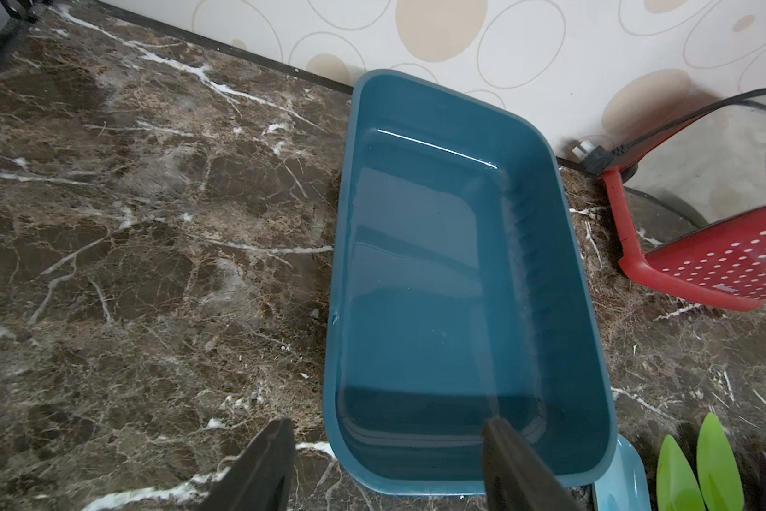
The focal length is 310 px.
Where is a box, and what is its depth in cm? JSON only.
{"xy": [427, 294], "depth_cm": 32.1}
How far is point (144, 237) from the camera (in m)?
0.258
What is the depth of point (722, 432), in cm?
37.6
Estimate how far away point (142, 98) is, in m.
0.302
